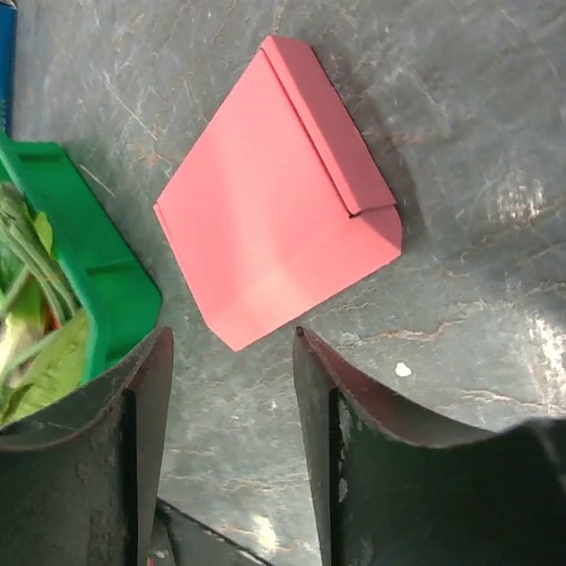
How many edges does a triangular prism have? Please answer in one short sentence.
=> A triangular prism has nine edges.
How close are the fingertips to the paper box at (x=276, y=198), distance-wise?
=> 7 centimeters.
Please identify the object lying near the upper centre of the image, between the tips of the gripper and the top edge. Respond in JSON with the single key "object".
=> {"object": "pink box"}
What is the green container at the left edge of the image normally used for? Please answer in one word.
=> Storage
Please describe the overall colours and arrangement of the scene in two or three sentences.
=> A dark grey, marbled surface with lighter veins fills most of the view. A pink item rests near the upper centre, while something green with leafy contents is partly visible on the left. Two dark gripper fingers extend into view from the bottom.
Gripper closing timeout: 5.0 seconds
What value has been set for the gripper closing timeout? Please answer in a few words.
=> 5.0 seconds
